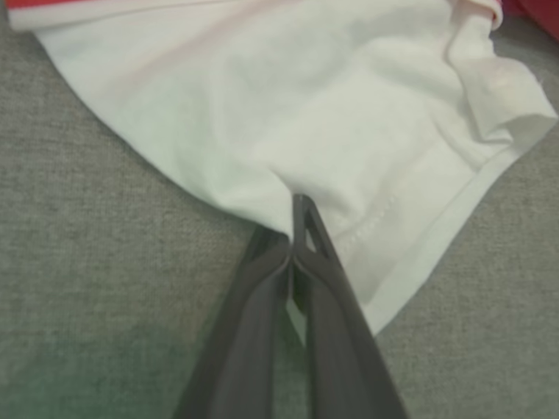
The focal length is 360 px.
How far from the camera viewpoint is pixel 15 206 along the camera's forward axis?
79 mm

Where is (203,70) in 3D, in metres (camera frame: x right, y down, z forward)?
(-0.020, -0.037, 0.094)

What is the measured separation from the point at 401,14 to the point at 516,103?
4.8 centimetres

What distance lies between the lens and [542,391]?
0.115m

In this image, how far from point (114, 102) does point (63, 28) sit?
0.023 m

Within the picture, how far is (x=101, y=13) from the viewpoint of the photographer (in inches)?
3.46

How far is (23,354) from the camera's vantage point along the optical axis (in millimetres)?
76

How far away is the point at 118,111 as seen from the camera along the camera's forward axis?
88mm

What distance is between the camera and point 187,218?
0.090 meters

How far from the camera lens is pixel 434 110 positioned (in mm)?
123

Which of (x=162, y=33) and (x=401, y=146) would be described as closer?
(x=162, y=33)

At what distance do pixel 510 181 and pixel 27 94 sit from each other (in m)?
0.147

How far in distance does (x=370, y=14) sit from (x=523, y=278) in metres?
0.100

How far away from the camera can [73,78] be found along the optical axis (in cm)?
8.6

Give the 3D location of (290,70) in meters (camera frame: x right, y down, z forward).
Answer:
(0.003, -0.041, 0.104)

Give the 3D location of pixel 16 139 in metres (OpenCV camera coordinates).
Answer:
(-0.060, -0.016, 0.080)

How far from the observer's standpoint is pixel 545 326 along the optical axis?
4.65 inches

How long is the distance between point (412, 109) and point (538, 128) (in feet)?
0.137

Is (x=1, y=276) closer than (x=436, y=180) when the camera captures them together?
Yes

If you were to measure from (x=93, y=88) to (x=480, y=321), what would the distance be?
0.127m
